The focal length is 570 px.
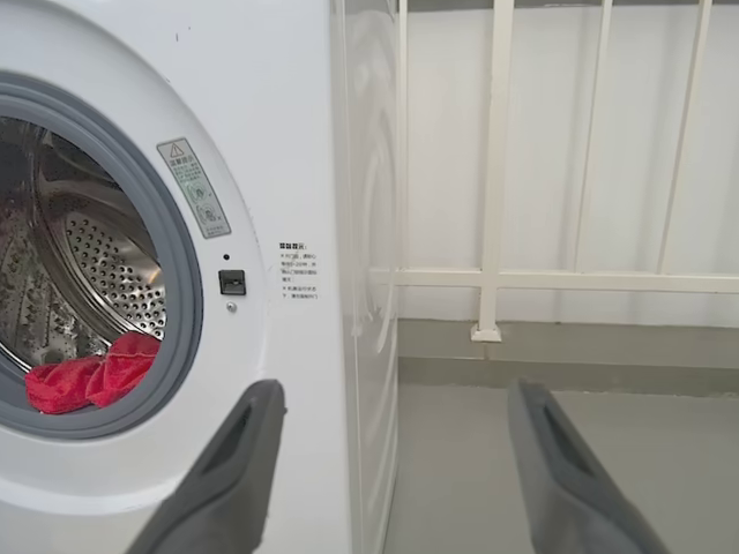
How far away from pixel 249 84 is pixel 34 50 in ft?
0.590

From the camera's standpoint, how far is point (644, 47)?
1.145m

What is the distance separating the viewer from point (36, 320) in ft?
2.552

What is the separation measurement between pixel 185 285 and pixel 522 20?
3.198 ft

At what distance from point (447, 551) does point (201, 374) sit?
46.9cm

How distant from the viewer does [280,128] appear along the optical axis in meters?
0.414

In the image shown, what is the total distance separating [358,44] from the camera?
0.465 meters

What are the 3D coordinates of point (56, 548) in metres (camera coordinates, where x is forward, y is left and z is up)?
(0.569, 0.326, -0.283)

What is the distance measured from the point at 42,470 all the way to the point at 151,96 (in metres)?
0.396

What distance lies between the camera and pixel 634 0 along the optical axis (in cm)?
112.5

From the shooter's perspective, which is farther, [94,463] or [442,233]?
[442,233]

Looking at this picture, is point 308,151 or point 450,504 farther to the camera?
point 450,504

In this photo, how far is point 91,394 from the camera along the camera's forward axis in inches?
22.40

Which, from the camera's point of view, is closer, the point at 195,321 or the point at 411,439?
the point at 195,321

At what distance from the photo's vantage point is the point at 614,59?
3.797ft

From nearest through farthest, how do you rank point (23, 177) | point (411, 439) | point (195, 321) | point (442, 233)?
1. point (195, 321)
2. point (23, 177)
3. point (411, 439)
4. point (442, 233)

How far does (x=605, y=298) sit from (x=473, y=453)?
582 mm

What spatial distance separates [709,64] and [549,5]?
350 mm

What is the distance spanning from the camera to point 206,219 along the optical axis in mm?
462

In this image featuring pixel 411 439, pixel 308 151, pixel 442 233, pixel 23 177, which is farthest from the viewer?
pixel 442 233

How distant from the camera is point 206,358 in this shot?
1.644 ft

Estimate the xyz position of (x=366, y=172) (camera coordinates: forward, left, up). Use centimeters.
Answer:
(52.4, 0.3, 9.5)

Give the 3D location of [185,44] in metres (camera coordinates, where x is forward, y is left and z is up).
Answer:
(0.407, 0.130, 0.164)
